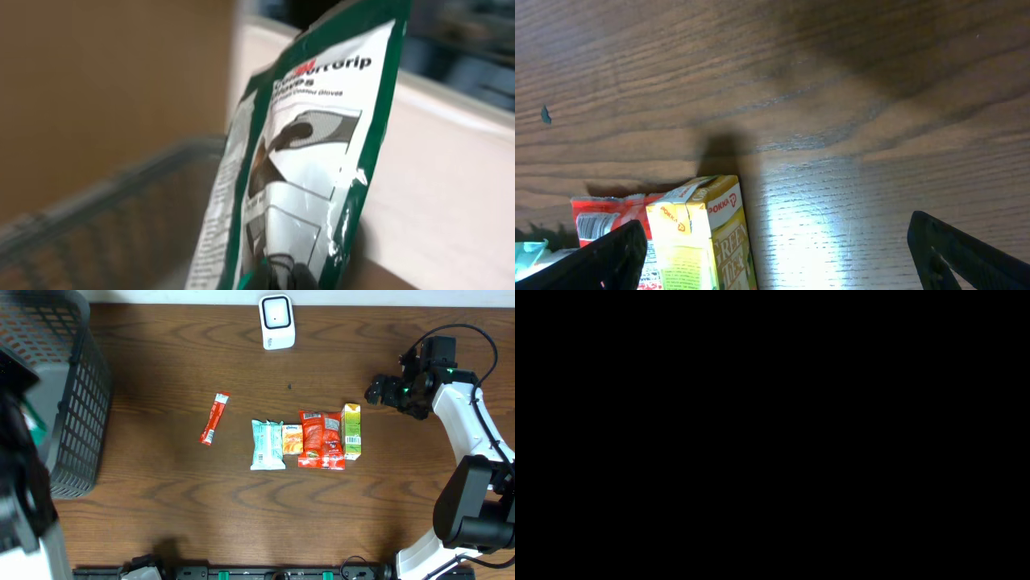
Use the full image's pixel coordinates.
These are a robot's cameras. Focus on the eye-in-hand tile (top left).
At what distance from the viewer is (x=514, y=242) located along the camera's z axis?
0.50 meters

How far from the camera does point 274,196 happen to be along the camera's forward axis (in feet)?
0.37

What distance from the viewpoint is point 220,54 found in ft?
2.32

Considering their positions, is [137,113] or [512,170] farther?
[137,113]

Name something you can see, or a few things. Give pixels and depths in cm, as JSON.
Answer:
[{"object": "basket", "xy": [53, 261], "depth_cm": 39.2}]

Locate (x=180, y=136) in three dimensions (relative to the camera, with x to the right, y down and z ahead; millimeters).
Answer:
(-153, -17, 708)

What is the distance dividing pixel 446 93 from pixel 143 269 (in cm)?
54.1

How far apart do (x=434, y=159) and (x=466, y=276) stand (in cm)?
23.2

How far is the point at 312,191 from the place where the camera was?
0.11m

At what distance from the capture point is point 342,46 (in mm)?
125

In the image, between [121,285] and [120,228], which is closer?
[120,228]

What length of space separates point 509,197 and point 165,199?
509mm

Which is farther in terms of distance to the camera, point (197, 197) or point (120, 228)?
point (197, 197)

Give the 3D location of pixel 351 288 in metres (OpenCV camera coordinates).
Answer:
(0.185, 0.281, 0.651)

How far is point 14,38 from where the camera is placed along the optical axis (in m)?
0.42

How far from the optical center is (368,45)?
11.7 cm

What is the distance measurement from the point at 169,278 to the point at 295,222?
53.6 cm

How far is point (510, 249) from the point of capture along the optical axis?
50.8 centimetres
